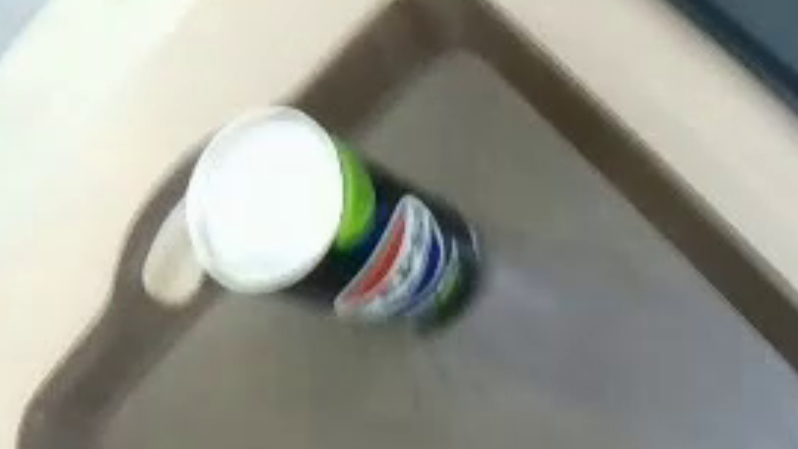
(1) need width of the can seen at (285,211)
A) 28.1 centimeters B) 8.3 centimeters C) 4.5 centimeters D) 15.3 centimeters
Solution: C) 4.5 centimeters
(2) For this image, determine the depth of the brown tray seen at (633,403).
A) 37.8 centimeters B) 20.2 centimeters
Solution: A) 37.8 centimeters
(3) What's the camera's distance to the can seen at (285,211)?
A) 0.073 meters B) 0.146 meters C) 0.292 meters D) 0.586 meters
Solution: C) 0.292 meters
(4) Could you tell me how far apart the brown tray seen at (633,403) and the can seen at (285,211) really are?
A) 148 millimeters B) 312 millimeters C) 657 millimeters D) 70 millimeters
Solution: A) 148 millimeters
